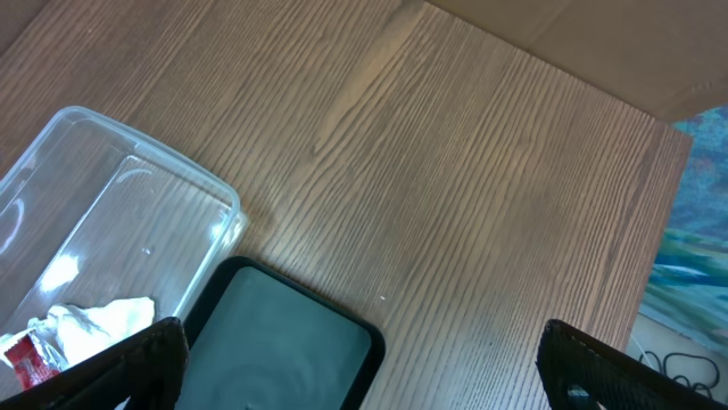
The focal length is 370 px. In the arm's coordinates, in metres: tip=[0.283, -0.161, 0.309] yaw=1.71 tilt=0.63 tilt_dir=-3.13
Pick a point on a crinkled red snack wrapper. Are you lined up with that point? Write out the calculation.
Crinkled red snack wrapper: at (36, 366)
Spot straight below the gripper: (334, 290)
Gap right in the picture ~ -0.284 m
Gap up in the picture ~ -0.073 m
Picture right, in the arm's axes = (cos(yaw), sin(yaw)) = (cos(1.71), sin(1.71)) = (-0.139, 0.990)
Picture up, in the arm's axes = (-sin(yaw), cos(yaw)) = (-0.990, -0.139)
Move = gap right * picture right + gap up * picture up = -0.284 * (-0.139, 0.990) + (-0.073) * (-0.990, -0.139) = (0.112, -0.271) m
New position = tip + move = (0.283, -0.161) + (0.112, -0.271) = (0.395, -0.432) m
Distance to move = sqrt(0.112**2 + (-0.271)**2) = 0.293 m
Lined up (within 0.02 m)? 0.293 >= 0.02, so no
